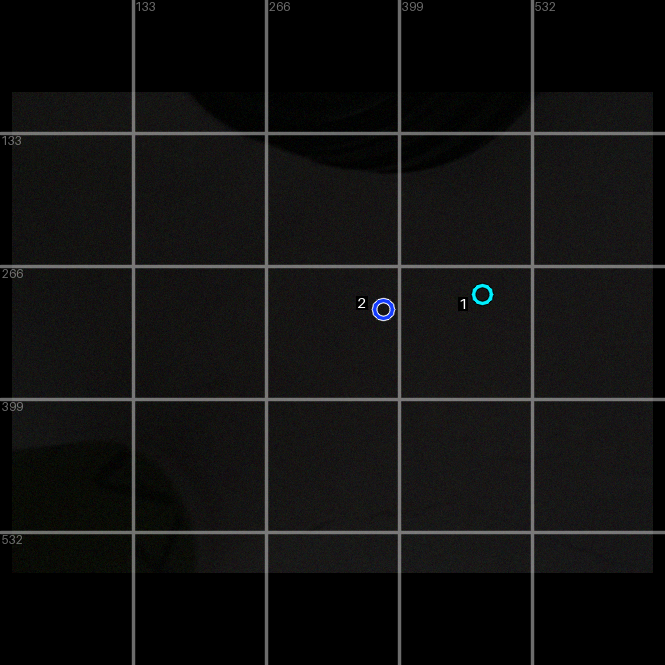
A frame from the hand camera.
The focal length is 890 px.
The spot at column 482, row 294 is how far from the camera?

24.1 cm

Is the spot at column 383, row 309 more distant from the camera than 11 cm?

Yes

